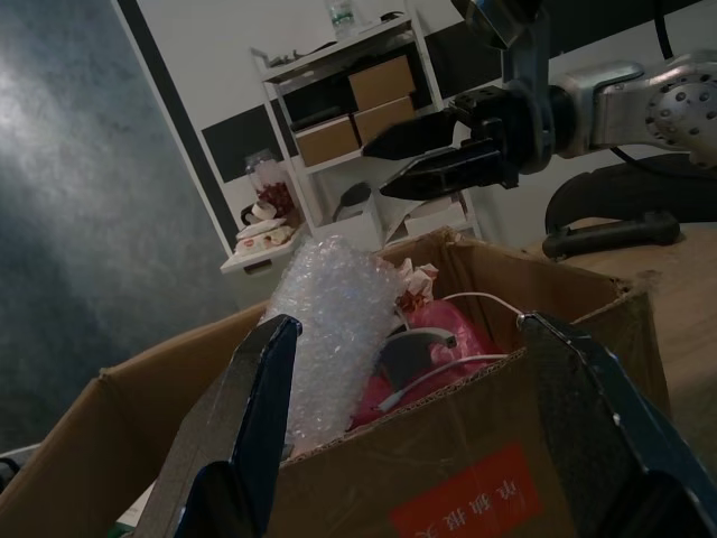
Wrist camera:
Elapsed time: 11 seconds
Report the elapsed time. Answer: 11 seconds
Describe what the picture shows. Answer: A gripper's dark fingers frame an open cardboard box holding bubble wrap, something pink and white cables, with another robot arm and a white shelf in the background.
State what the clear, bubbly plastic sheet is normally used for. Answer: It is normally used to cushion and protect fragile items during packing or shipping.
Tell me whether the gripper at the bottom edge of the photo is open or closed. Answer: It is open.
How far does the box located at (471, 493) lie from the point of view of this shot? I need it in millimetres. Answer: 246 mm
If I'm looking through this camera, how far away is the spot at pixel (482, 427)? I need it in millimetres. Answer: 235 mm
